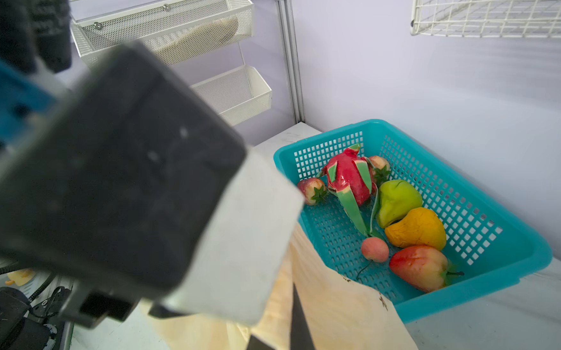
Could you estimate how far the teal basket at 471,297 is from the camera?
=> 8.8 inches
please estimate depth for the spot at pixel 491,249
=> 11.5 inches
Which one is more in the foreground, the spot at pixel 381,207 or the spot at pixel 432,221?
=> the spot at pixel 432,221
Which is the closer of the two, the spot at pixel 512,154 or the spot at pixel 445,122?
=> the spot at pixel 512,154
